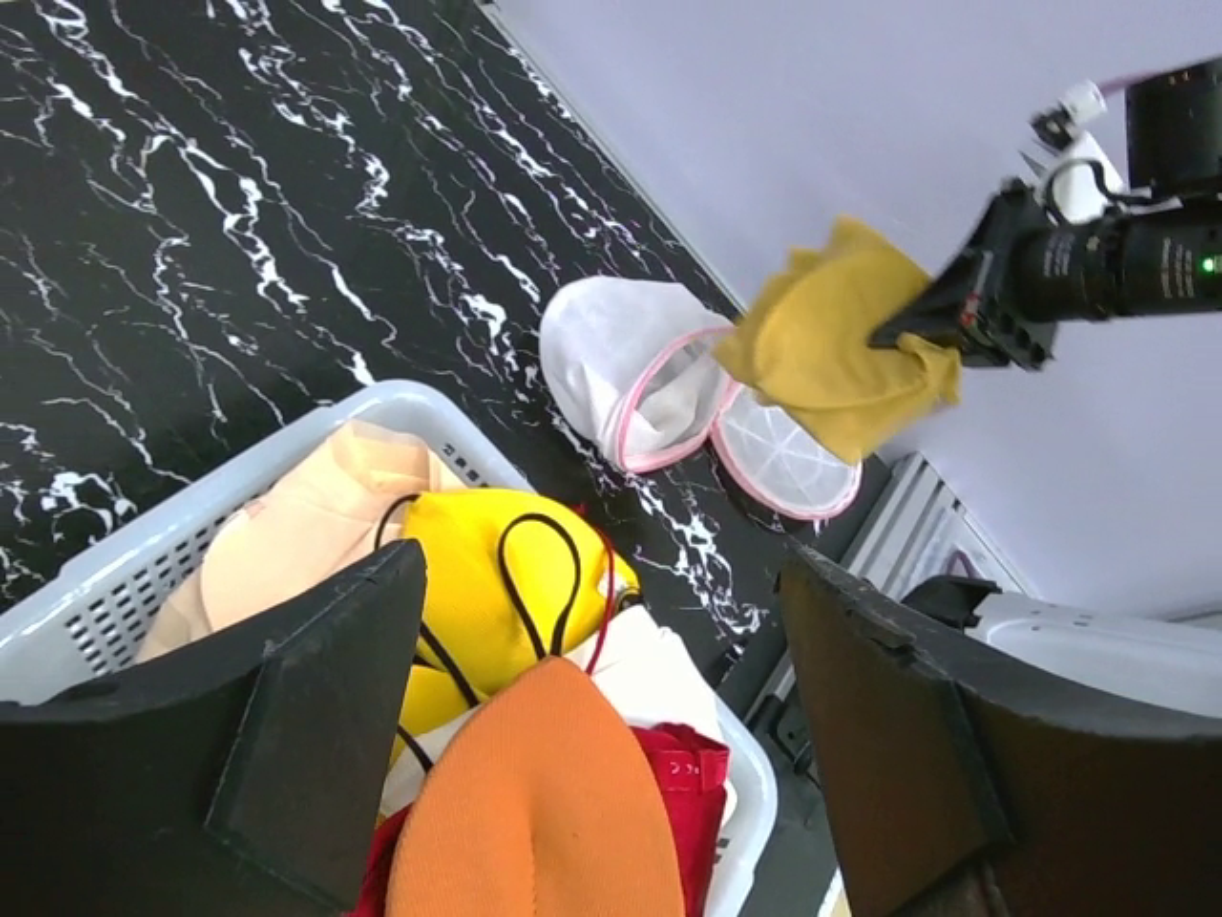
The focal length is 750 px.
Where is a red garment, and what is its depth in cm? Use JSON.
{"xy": [690, 765], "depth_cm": 36.5}
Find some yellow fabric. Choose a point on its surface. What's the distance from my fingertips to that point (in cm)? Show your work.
Where the fingertips would meet: pixel (604, 562), depth ≈ 14.9 cm
Yellow fabric: pixel (799, 348), depth ≈ 52.6 cm
Forward = object depth − fingertip depth = 52.6 − 14.9 = 37.7 cm
Right of the fingertips ≈ 13.3 cm
Down from the fingertips ≈ -10.2 cm
Total distance = √(forward² + right² + down²) = √(37.7² + 13.3² + (-10.2)²) = 41.3 cm
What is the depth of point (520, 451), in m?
0.576
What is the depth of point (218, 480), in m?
0.354
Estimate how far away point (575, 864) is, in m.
0.305
